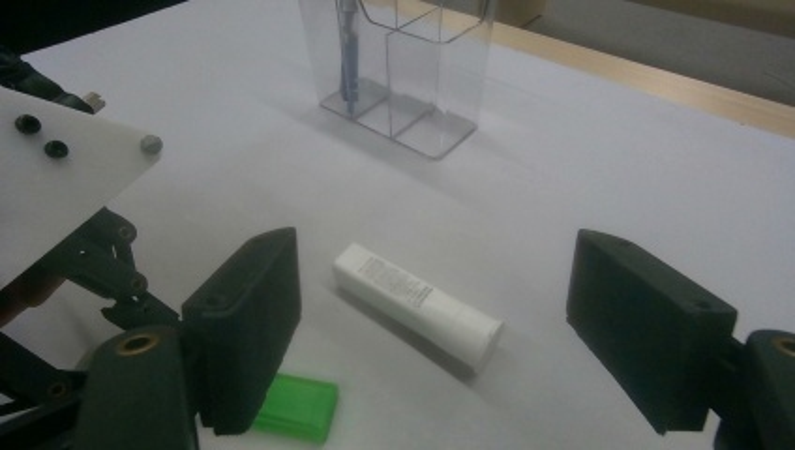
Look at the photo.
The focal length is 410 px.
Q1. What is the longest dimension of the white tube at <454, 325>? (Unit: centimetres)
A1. close to 8.8 cm

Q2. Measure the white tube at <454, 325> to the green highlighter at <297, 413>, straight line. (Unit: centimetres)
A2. Roughly 7.8 cm.

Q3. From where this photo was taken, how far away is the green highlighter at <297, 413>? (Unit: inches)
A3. 6.8 in from the camera.

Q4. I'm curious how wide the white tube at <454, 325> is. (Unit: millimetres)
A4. About 23 mm.

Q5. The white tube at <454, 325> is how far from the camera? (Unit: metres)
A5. It's about 0.182 m away.

